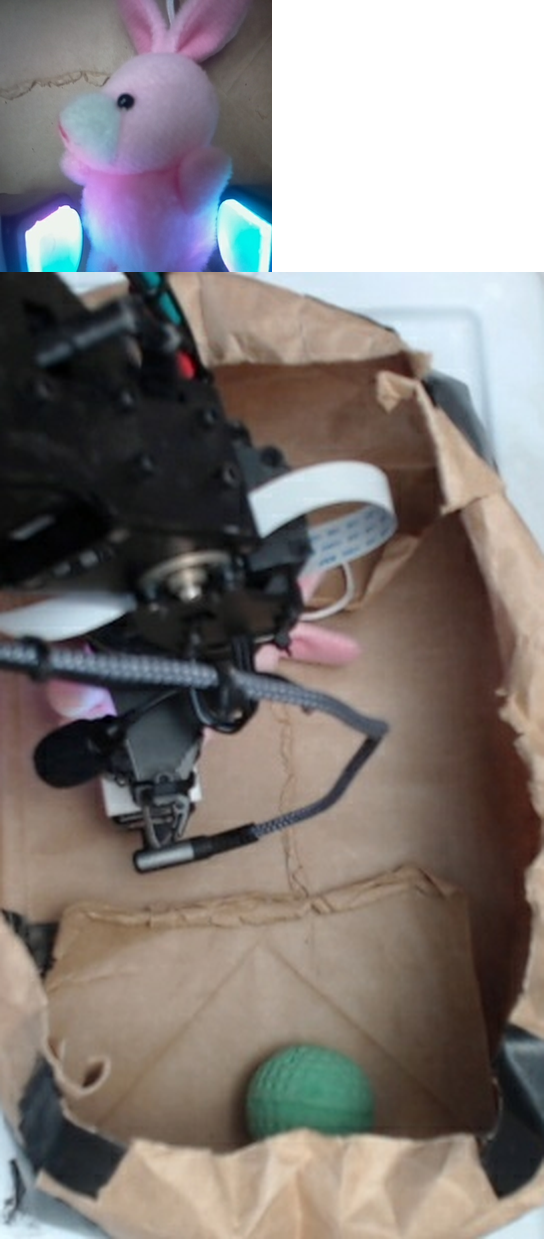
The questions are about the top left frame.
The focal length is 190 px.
Operator: how far away is the spot at pixel (25, 73) from the camera in this shot
No need to be exact.
Robot: The camera is 79mm from the spot at pixel (25, 73).
Operator: Camera-to-spot at pixel (1, 103) range? No need to be exact.
Robot: The spot at pixel (1, 103) sits about 79mm away.
Operator: If I'm looking through this camera, how far away is the spot at pixel (49, 37)? No need to be exact.
Robot: Somewhere near 80mm.
Operator: Is the spot at pixel (59, 86) less than 100mm from the camera? Answer yes or no.
Robot: Yes.
